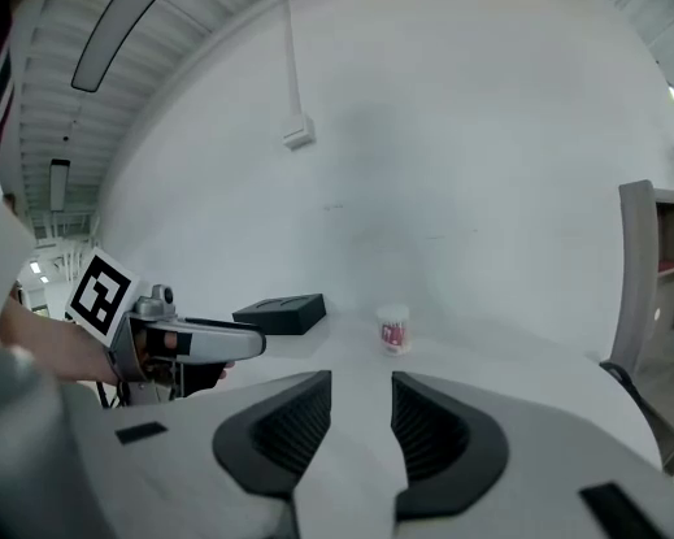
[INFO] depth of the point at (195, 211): 767mm
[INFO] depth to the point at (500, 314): 418mm
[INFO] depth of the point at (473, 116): 374mm
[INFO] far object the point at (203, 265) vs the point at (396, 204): The point at (203, 265)
